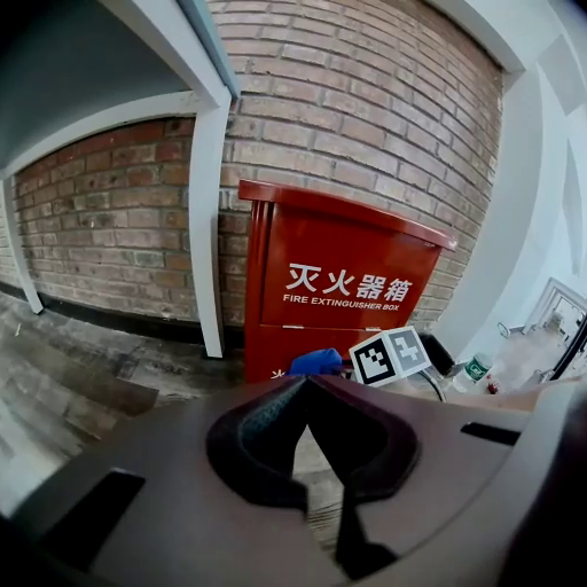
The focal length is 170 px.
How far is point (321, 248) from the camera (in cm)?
23.8
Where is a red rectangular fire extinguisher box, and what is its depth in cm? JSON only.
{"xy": [338, 269], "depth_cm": 25.8}
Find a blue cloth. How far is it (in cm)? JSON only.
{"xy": [323, 361], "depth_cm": 33.3}
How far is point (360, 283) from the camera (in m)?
0.275
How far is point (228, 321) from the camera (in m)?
0.551
